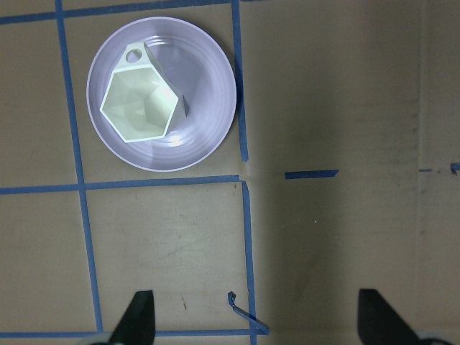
Report the depth value at the plate at pixel column 195, row 65. Tell me briefly.

From the viewpoint of this photo, the plate at pixel column 195, row 65 is 43.9cm away.

I need the width of the plate at pixel column 195, row 65. Tell me briefly.

Measured across, the plate at pixel column 195, row 65 comes to 20.1cm.

